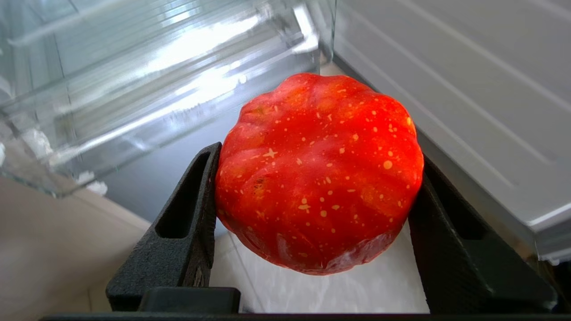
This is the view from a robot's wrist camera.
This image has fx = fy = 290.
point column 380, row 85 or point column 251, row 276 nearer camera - Point column 380, row 85.
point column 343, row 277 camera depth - 42 inches.
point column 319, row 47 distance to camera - 18 inches.
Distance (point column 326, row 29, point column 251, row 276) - 38 inches.
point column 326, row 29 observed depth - 16 inches.
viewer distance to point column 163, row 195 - 29 inches.
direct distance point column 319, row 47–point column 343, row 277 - 34 inches.
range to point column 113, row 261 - 40 inches.
